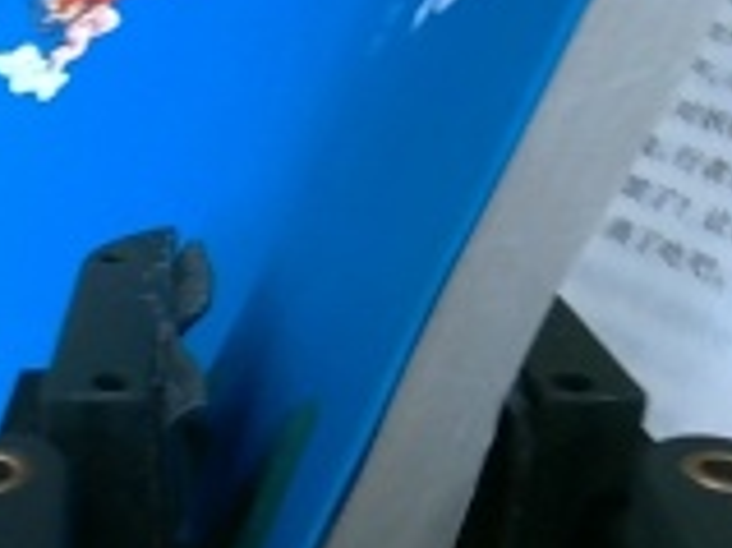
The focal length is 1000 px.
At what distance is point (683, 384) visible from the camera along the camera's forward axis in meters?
0.14

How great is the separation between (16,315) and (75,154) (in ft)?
0.09

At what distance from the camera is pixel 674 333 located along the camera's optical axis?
0.14 m

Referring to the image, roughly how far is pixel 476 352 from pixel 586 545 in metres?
0.02

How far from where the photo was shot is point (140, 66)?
153mm

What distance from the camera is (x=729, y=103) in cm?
16.0

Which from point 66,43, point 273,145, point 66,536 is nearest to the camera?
point 66,536

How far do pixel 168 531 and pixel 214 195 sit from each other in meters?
0.06

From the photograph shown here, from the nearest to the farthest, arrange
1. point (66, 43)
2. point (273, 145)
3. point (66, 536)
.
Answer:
point (66, 536) < point (273, 145) < point (66, 43)

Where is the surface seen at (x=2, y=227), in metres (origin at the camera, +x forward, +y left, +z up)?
(0.143, 0.054, 0.007)

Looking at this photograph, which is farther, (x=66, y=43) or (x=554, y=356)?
(x=66, y=43)

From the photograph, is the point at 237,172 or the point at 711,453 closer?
the point at 711,453

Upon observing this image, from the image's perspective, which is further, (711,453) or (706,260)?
(706,260)

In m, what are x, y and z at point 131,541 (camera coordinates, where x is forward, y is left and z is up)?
(0.078, 0.019, -0.022)

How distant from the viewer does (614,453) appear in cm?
8.1

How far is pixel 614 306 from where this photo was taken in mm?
145

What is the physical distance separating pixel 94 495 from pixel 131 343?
0.046 feet

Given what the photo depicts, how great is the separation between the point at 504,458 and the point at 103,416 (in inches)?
1.26

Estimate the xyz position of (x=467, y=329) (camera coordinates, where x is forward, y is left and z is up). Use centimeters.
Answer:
(7.8, -0.7, -0.4)

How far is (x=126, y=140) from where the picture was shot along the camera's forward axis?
14.6 cm

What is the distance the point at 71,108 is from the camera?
0.502ft

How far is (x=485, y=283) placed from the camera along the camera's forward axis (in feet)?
0.26
